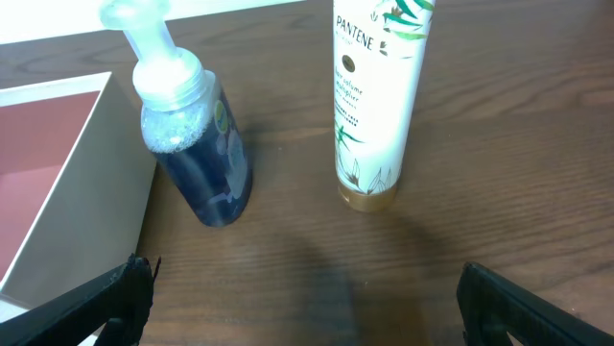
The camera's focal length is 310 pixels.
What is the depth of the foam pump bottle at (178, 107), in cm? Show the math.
True size ~ 5.6 cm
Edge pixels: (141, 121), (223, 92)
Size in the image = sqrt((223 - 141)**2 + (121 - 92)**2) = 87 px
Distance from the camera = focal length * true size / size in the image = 310 * 5.6 / 87 = 20.0 cm
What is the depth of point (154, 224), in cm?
26.6
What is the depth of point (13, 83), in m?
0.46
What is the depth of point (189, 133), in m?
0.19
